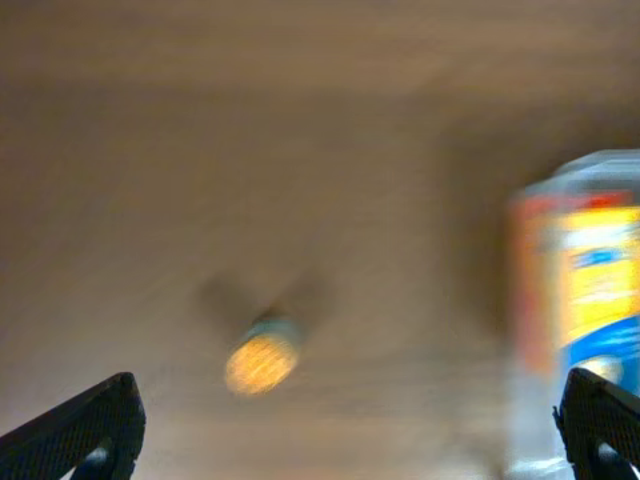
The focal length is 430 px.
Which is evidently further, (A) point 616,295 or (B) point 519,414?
(B) point 519,414

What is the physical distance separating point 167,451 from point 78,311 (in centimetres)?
13.9

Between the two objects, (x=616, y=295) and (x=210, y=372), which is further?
(x=210, y=372)

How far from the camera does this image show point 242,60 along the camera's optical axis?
36.2 cm

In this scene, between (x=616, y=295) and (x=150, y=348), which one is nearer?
(x=616, y=295)

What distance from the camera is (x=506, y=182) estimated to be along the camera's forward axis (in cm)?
36.3

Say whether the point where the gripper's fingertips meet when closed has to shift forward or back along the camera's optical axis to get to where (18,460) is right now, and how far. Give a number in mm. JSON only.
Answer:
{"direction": "back", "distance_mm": 30}

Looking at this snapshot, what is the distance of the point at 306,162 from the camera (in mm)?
365

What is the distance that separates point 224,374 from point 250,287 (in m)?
0.077

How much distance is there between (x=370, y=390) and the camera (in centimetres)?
37.1

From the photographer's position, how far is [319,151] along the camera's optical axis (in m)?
0.364

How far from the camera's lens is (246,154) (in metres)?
0.365

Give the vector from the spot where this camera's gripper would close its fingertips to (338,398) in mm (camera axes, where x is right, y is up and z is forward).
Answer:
(9, -102, 277)

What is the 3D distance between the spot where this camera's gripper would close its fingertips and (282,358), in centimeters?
22.9

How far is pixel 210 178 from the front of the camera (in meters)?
0.366

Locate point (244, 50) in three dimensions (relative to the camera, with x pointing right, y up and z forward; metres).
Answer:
(-0.061, 0.156, 0.361)

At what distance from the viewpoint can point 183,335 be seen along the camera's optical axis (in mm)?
371

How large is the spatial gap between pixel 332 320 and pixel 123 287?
17.5 centimetres

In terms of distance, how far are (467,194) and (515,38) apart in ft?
0.462

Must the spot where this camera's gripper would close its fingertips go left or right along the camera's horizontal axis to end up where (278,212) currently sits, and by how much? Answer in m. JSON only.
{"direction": "left", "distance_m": 0.041}

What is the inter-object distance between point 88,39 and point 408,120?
0.268m

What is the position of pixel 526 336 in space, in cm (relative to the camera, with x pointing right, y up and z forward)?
(16.8, -7.9, 34.0)

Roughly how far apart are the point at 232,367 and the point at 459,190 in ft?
0.803

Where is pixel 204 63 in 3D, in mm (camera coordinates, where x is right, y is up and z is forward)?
(-94, 145, 362)

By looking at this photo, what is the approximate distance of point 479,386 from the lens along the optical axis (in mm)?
371
